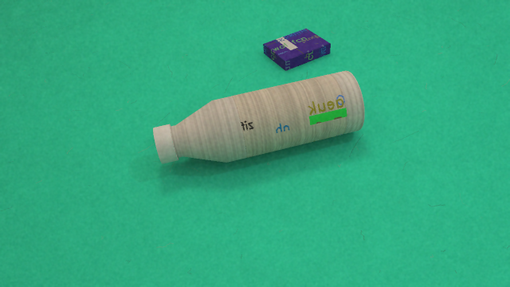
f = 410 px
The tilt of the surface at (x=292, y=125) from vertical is 21 deg.
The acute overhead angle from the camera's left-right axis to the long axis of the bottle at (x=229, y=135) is 14 deg.
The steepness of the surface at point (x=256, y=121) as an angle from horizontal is 48 deg.
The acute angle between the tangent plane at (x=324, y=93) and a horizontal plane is 27 deg.
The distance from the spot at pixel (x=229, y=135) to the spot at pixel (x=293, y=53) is 6.7 inches.
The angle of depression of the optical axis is 42 deg.
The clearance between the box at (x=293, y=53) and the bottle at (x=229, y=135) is 3.1 inches.
